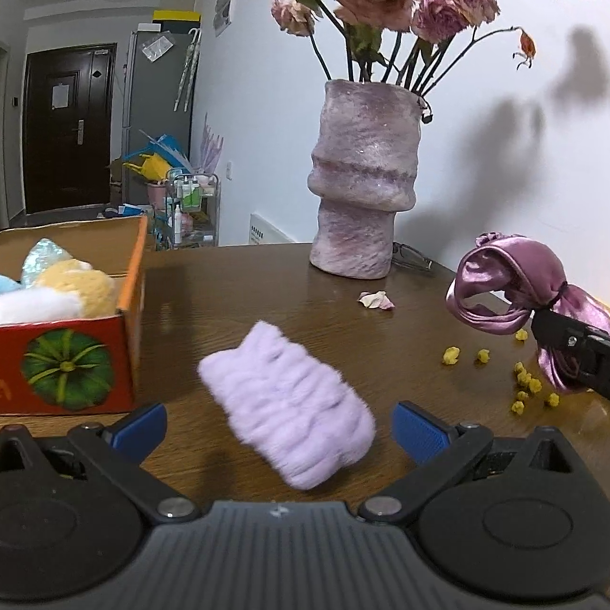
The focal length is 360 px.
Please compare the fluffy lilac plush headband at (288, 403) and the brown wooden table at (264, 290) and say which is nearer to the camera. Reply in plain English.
Of the fluffy lilac plush headband at (288, 403) and the brown wooden table at (264, 290), the shallower in depth is the fluffy lilac plush headband.
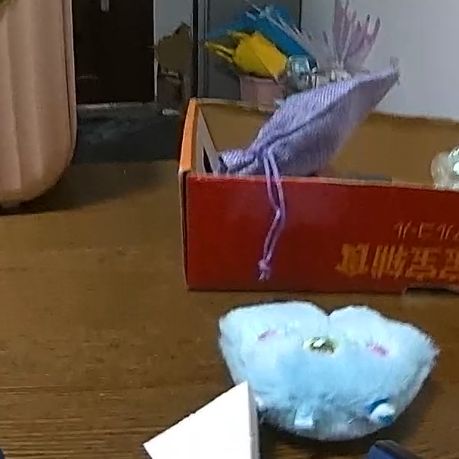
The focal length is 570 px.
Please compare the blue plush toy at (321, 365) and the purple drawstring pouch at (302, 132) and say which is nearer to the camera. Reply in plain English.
Of the blue plush toy at (321, 365) and the purple drawstring pouch at (302, 132), the shallower in depth is the blue plush toy.
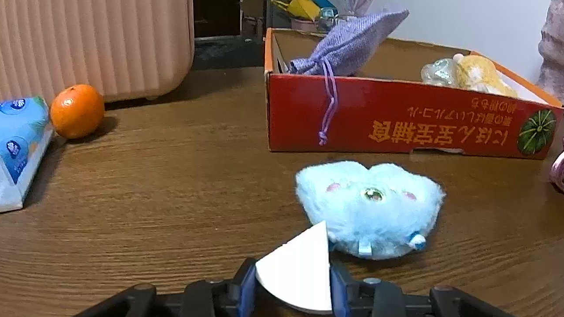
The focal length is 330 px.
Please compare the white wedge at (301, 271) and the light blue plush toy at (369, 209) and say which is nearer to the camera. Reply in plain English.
Of the white wedge at (301, 271) and the light blue plush toy at (369, 209), the shallower in depth is the white wedge.
